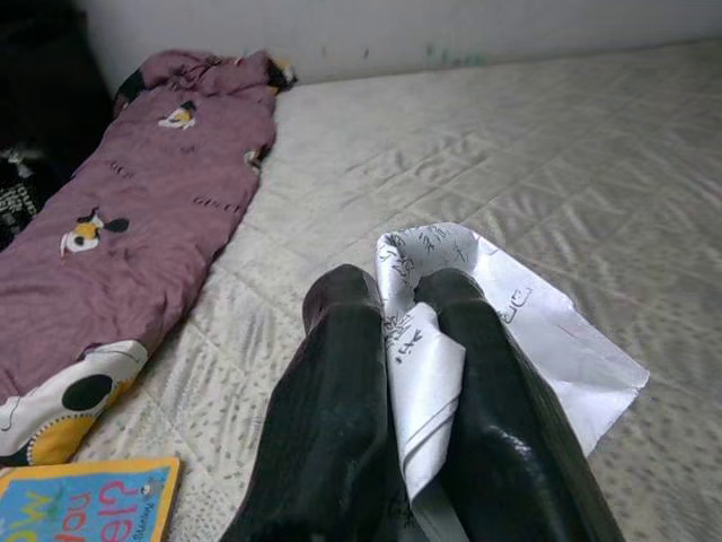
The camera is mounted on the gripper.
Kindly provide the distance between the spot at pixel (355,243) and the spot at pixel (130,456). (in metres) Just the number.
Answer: 0.429
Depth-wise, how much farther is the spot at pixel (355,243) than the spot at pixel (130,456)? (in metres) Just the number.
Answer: 0.249
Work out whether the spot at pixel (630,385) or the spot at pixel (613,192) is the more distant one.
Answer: spot at pixel (613,192)
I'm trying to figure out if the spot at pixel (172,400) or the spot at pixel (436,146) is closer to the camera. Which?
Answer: spot at pixel (172,400)
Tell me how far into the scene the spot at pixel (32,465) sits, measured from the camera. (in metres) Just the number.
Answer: 0.487
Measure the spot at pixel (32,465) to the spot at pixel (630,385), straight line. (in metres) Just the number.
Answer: 0.594
